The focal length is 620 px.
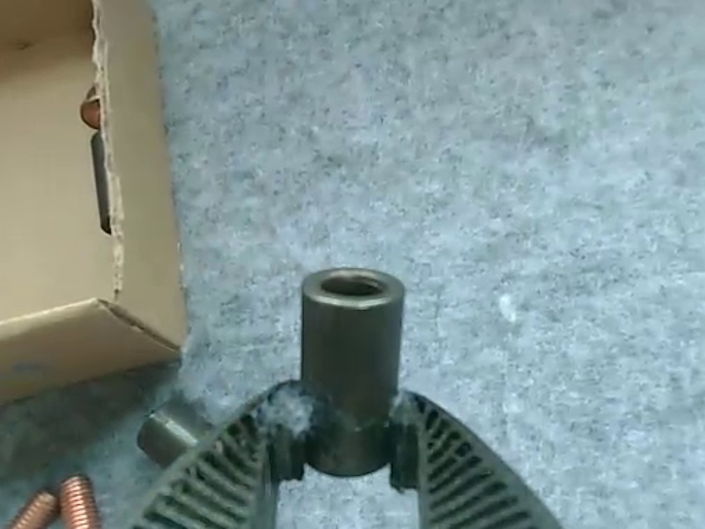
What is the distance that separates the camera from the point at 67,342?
172 mm

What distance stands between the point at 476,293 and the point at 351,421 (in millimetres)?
97

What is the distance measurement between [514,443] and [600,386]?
0.03 metres

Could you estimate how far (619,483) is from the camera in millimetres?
169

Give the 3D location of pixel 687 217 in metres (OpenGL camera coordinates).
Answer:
(0.105, 0.015, -0.192)

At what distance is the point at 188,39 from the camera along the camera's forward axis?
25.4 centimetres

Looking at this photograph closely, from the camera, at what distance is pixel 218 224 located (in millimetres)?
221

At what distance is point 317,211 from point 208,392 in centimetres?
6.9

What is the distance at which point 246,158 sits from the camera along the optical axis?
22.9 centimetres

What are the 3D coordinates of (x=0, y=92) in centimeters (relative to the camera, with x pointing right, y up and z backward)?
(-13.9, 6.8, -25.8)

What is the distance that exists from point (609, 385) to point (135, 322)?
0.14 m

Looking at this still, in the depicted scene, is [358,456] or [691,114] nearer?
[358,456]

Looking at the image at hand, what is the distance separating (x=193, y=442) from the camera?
0.18 meters

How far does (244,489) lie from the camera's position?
0.313 feet

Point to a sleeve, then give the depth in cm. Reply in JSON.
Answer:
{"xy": [350, 354], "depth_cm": 10.5}

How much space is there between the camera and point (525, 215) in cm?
20.2

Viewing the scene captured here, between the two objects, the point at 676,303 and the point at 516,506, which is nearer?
the point at 516,506
